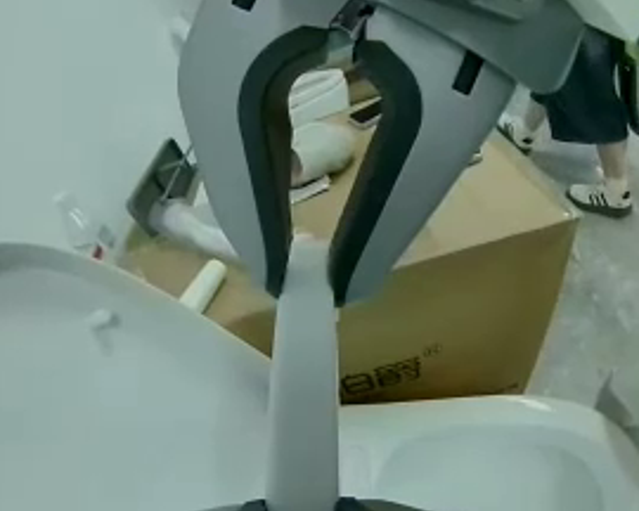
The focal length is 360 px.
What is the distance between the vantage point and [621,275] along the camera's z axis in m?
1.002

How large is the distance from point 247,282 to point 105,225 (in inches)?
10.99

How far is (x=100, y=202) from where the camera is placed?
761 mm

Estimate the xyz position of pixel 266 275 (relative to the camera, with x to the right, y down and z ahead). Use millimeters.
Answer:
(-20, 7, 133)

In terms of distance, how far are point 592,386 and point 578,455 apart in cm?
48.4

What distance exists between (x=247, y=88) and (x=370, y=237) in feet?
0.204

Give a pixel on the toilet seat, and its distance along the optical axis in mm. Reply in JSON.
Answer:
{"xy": [53, 424], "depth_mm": 237}

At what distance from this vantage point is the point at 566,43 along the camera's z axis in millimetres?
92

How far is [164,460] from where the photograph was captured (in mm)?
320

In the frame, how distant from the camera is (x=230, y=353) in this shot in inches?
17.23

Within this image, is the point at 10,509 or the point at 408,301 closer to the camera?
the point at 10,509

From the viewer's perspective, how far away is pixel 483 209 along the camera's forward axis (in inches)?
19.44

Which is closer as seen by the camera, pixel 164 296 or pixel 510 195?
pixel 164 296

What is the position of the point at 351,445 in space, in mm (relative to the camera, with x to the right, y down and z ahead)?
(53, 293, 505)

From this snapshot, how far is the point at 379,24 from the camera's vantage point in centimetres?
9.9

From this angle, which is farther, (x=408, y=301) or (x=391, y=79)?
(x=408, y=301)

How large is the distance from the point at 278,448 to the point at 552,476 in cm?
67.9

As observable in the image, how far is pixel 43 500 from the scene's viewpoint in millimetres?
196
